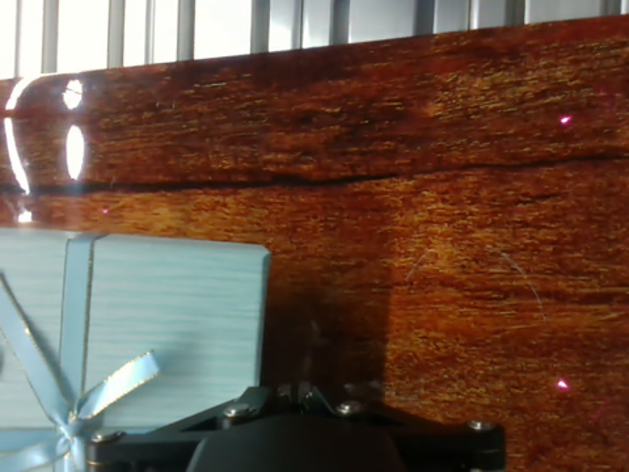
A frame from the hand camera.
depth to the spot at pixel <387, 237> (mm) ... 281
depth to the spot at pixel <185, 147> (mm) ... 303
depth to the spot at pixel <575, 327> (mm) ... 263
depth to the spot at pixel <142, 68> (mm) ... 307
